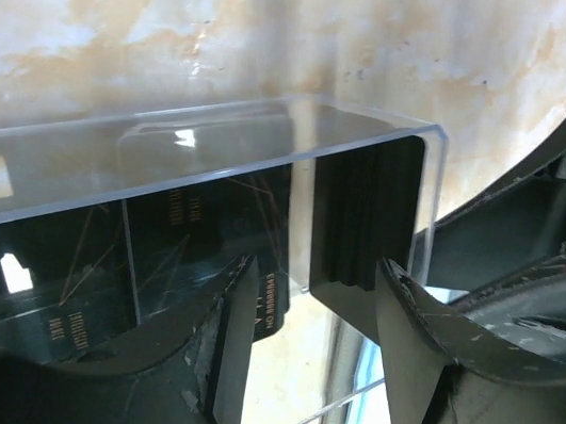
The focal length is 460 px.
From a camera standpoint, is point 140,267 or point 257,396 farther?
point 257,396

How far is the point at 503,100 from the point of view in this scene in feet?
0.813

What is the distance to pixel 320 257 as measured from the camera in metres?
0.202

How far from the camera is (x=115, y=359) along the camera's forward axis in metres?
0.071

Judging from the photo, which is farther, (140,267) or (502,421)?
(140,267)

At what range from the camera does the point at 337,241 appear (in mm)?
187

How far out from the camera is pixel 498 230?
0.163 m

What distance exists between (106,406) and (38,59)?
11.3 centimetres

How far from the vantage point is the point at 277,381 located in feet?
0.758

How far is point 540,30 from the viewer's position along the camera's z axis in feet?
0.798

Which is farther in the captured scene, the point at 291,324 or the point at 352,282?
the point at 291,324

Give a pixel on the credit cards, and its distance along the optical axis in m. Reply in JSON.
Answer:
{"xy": [356, 212], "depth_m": 0.171}

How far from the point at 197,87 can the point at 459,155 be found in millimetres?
153

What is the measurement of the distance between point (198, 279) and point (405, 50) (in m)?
0.130

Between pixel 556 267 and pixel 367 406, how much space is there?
0.188 m

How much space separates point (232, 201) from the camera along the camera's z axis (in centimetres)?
16.1

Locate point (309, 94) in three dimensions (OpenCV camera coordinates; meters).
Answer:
(0.011, -0.046, 0.180)

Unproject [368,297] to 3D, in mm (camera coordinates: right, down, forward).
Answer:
(34, 34, 181)
